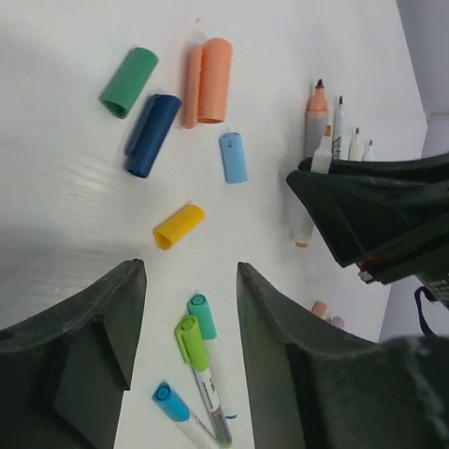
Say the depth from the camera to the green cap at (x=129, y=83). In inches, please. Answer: I'd estimate 6.0 inches.
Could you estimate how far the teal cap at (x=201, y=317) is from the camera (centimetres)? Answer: Its depth is about 22.7 centimetres.
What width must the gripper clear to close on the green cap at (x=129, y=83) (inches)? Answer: Something like 0.5 inches.
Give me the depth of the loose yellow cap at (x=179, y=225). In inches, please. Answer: The loose yellow cap at (x=179, y=225) sits about 7.7 inches away.
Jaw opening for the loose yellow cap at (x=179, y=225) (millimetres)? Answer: That'd be about 14 millimetres.
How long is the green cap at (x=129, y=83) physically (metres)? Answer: Looks like 0.032 metres.
